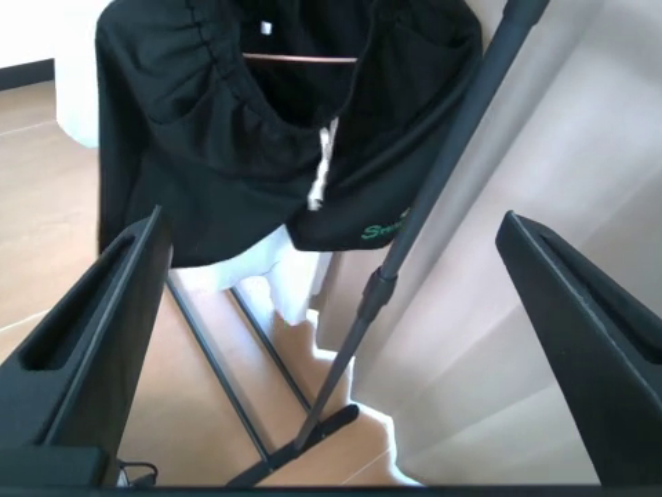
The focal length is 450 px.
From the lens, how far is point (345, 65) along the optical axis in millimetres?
475

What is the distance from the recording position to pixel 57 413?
0.265 ft

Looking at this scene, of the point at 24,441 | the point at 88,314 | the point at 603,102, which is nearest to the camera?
the point at 24,441

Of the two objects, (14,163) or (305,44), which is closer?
(305,44)

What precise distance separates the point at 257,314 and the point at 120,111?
94.7 cm

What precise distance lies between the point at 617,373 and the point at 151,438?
1.229 m

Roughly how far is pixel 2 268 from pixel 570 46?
1.378 meters

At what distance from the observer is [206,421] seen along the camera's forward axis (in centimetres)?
116.0

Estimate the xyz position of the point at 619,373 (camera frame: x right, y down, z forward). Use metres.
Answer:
(0.061, 0.026, 0.096)

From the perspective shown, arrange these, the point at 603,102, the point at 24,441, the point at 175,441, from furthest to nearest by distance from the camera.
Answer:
the point at 175,441
the point at 603,102
the point at 24,441

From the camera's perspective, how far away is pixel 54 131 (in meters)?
1.462

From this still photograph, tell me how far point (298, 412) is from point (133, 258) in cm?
118.6

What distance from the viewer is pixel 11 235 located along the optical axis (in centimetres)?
122.1

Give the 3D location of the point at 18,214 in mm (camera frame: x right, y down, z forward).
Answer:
(-935, -101, 1258)

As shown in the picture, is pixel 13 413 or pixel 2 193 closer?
pixel 13 413

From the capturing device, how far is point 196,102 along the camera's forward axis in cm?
45.5

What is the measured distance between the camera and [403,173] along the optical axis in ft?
1.812

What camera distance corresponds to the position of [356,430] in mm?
1227

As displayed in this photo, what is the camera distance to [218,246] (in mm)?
618

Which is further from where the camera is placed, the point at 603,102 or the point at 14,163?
the point at 14,163

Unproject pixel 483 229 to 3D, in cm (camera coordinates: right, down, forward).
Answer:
(21.3, -2.6, 63.7)

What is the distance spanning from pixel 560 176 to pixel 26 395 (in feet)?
1.832

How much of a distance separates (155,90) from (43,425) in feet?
1.432
